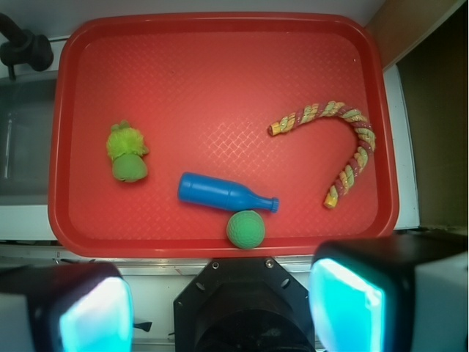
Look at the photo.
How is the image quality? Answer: The tray area is fairly clear, but the bright lights near the bottom are blurry and overexposed.
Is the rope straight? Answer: No, it's curved.
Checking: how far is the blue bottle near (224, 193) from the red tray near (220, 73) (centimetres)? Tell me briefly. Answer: The distance is about 14.8 centimetres.
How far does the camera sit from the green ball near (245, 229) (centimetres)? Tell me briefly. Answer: I'd estimate 24.3 centimetres.
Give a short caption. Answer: Assorted toy-like objects on a tray
